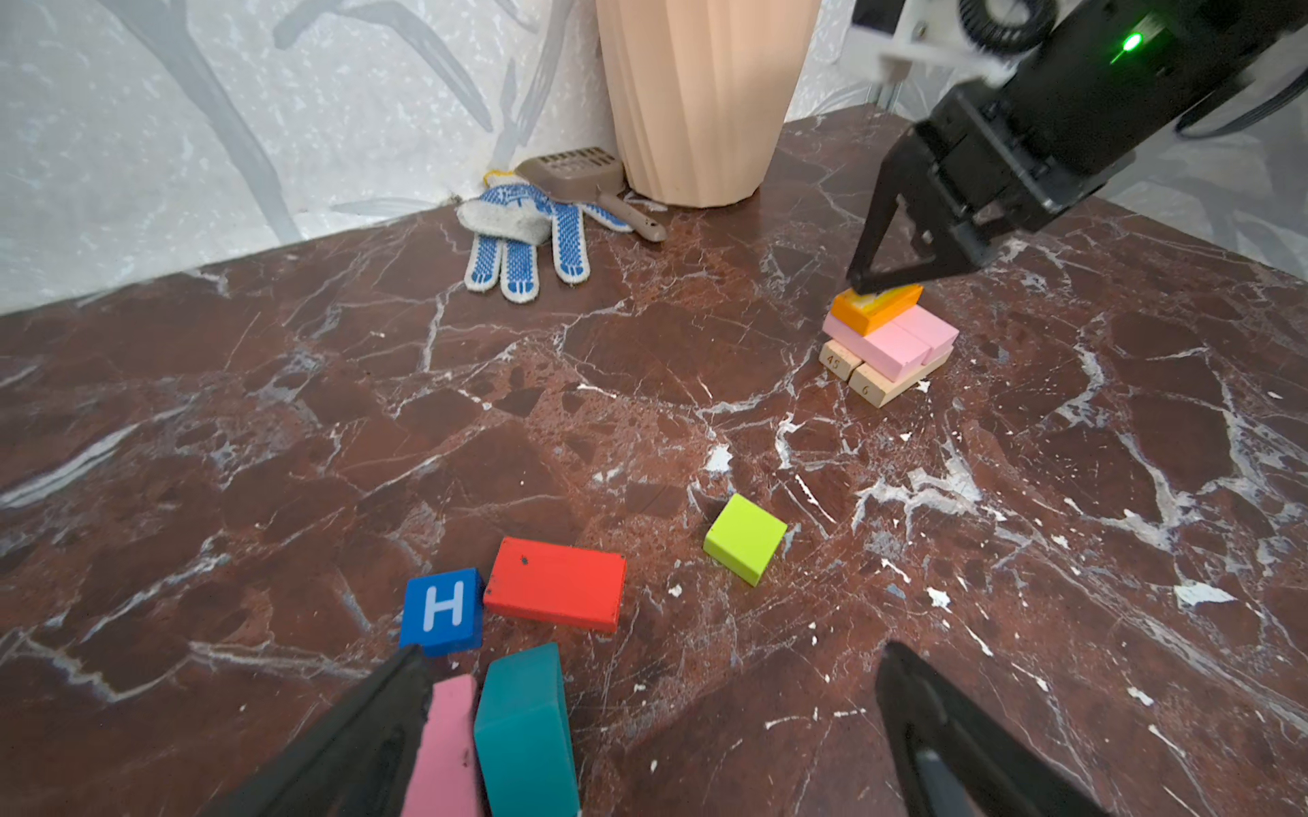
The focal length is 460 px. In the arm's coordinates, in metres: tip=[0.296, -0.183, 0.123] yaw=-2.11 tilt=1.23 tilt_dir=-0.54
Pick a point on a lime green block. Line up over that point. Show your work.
Lime green block: pixel (744, 539)
Spot straight below the gripper: (644, 767)
Gap right in the picture ~ 0.049 m
Gap up in the picture ~ 0.082 m
Picture right, in the arm's axes = (cos(yaw), sin(yaw)) = (cos(-2.11), sin(-2.11)) = (-0.513, -0.858)
Picture up, in the arm's axes = (-sin(yaw), cos(yaw)) = (0.858, -0.513)
Move = gap right * picture right + gap up * picture up = 0.049 * (-0.513, -0.858) + 0.082 * (0.858, -0.513) = (0.045, -0.084) m
New position = tip + move = (0.296, -0.183) + (0.045, -0.084) = (0.341, -0.267) m
Distance to move = sqrt(0.045**2 + (-0.084)**2) = 0.095 m
Lined up to begin with (within 0.02 m)? 0.095 >= 0.02, so no
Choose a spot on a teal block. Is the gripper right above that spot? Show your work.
Teal block: pixel (526, 730)
Spot straight below the gripper: (644, 767)
Gap right in the picture ~ -0.042 m
Gap up in the picture ~ 0.008 m
Picture right, in the arm's axes = (cos(yaw), sin(yaw)) = (cos(-2.11), sin(-2.11)) = (-0.513, -0.858)
Picture up, in the arm's axes = (-sin(yaw), cos(yaw)) = (0.858, -0.513)
Move = gap right * picture right + gap up * picture up = -0.042 * (-0.513, -0.858) + 0.008 * (0.858, -0.513) = (0.028, 0.032) m
New position = tip + move = (0.296, -0.183) + (0.028, 0.032) = (0.324, -0.151) m
Distance to move = sqrt(0.028**2 + 0.032**2) = 0.043 m
Lined up (within 0.02 m)? 0.043 >= 0.02, so no
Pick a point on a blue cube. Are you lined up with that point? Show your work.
Blue cube: pixel (441, 607)
Spot straight below the gripper: (644, 767)
Gap right in the picture ~ -0.088 m
Gap up in the picture ~ 0.052 m
Picture right, in the arm's axes = (cos(yaw), sin(yaw)) = (cos(-2.11), sin(-2.11)) = (-0.513, -0.858)
Picture up, in the arm's axes = (-sin(yaw), cos(yaw)) = (0.858, -0.513)
Move = gap right * picture right + gap up * picture up = -0.088 * (-0.513, -0.858) + 0.052 * (0.858, -0.513) = (0.090, 0.049) m
New position = tip + move = (0.296, -0.183) + (0.090, 0.049) = (0.386, -0.134) m
Distance to move = sqrt(0.090**2 + 0.049**2) = 0.102 m
Lined up (within 0.02 m)? 0.102 >= 0.02, so no
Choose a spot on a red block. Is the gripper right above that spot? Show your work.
Red block: pixel (556, 583)
Spot straight below the gripper: (644, 767)
Gap right in the picture ~ -0.039 m
Gap up in the picture ~ 0.062 m
Picture right, in the arm's axes = (cos(yaw), sin(yaw)) = (cos(-2.11), sin(-2.11)) = (-0.513, -0.858)
Picture up, in the arm's axes = (-sin(yaw), cos(yaw)) = (0.858, -0.513)
Move = gap right * picture right + gap up * picture up = -0.039 * (-0.513, -0.858) + 0.062 * (0.858, -0.513) = (0.073, 0.002) m
New position = tip + move = (0.296, -0.183) + (0.073, 0.002) = (0.369, -0.181) m
Distance to move = sqrt(0.073**2 + 0.002**2) = 0.073 m
Lined up (within 0.02 m)? 0.073 >= 0.02, so no
